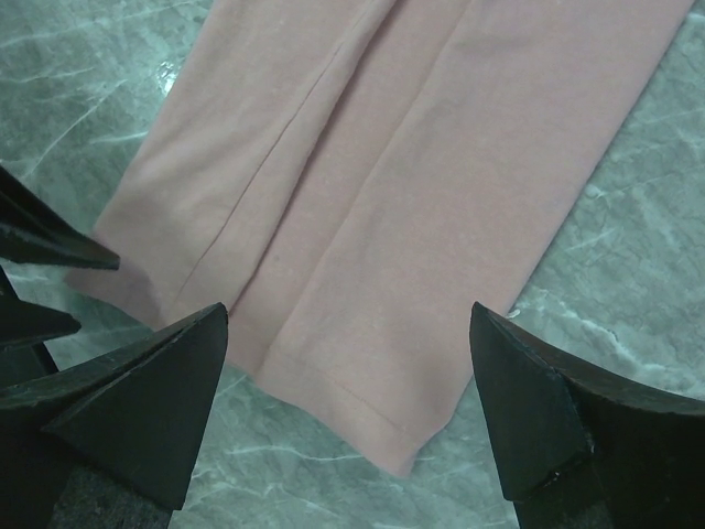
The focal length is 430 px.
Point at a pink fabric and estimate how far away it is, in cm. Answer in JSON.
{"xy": [356, 170], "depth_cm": 26.6}
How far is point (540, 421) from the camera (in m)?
0.088
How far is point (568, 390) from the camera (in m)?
0.078
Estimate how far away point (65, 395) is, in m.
0.073
